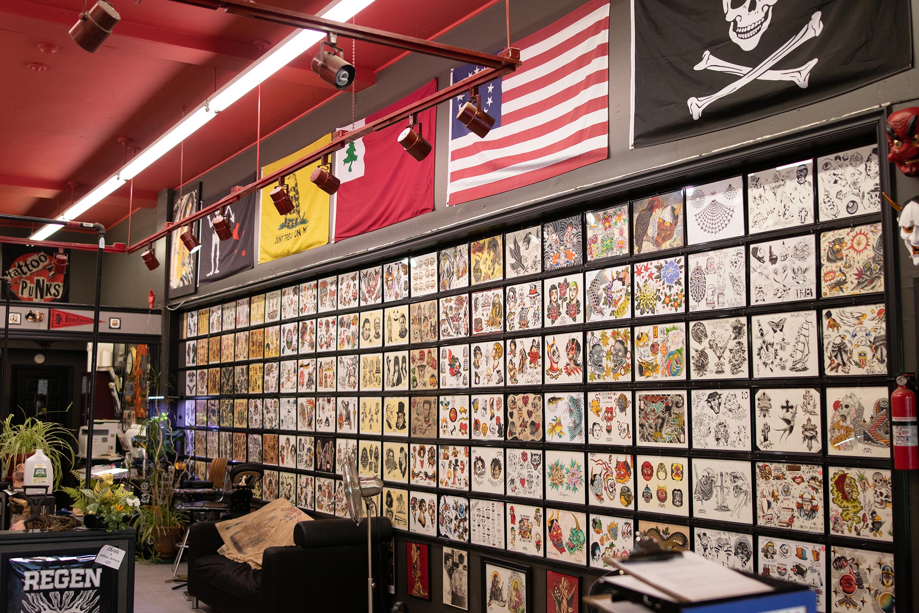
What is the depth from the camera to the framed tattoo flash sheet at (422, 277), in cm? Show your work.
Opposite edges: (423, 254), (424, 295)
Real size across the line of sight: about 32.4 cm
Apparent size = sqrt((424 - 423)^2 + (295 - 254)^2) = 41 px
Focal length: about 770 px
Distance from the camera = focal length * real size / apparent size = 770 * 32.4 / 41 = 608.5 cm
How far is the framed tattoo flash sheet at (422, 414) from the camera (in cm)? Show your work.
Opposite edges: (424, 396), (424, 437)
Real size across the line of sight: about 32.4 cm
Apparent size = 437 - 396 = 41 px
Distance from the camera = focal length * real size / apparent size = 770 * 32.4 / 41 = 608.5 cm
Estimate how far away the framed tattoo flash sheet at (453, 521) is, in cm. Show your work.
Opposite edges: (453, 496), (453, 540)
Real size across the line of sight: about 32.1 cm
Apparent size = 540 - 496 = 44 px
Distance from the camera = focal length * real size / apparent size = 770 * 32.1 / 44 = 561.8 cm
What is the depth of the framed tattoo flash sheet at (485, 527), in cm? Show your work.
Opposite edges: (487, 500), (487, 546)
Real size across the line of sight: about 31.6 cm
Apparent size = 546 - 500 = 46 px
Distance from the camera = focal length * real size / apparent size = 770 * 31.6 / 46 = 529.0 cm
